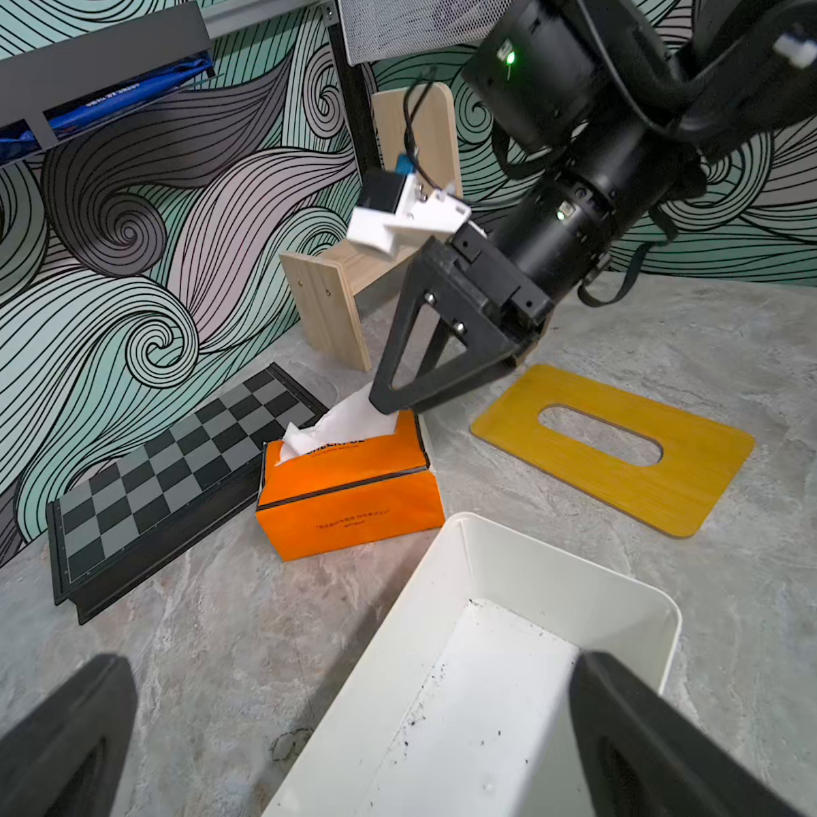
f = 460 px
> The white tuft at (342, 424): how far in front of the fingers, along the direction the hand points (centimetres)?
30.9
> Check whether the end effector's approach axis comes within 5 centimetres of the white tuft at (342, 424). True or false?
false
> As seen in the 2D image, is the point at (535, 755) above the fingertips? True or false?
false
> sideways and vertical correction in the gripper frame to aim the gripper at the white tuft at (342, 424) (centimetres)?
0.7 to the left, 10.8 down
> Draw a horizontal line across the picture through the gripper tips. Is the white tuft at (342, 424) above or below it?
above
